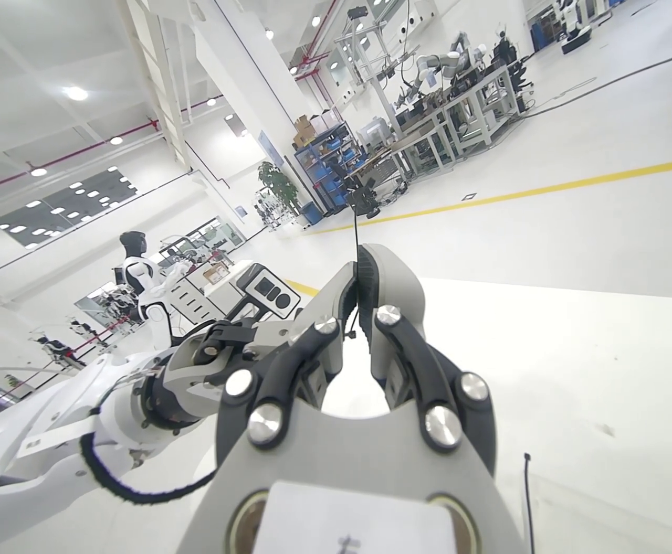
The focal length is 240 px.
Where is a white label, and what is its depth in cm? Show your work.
Position in the image: (304, 518)
Edges: (262, 517), (450, 517)
Size in the image = 450 − 262 = 188 px
True size ≈ 3.5 cm
Depth = focal length × true size ÷ size in the image = 240 × 3.5 ÷ 188 = 4.5 cm
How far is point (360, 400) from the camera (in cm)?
37.4
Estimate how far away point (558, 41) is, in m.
4.630
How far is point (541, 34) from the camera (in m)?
4.576
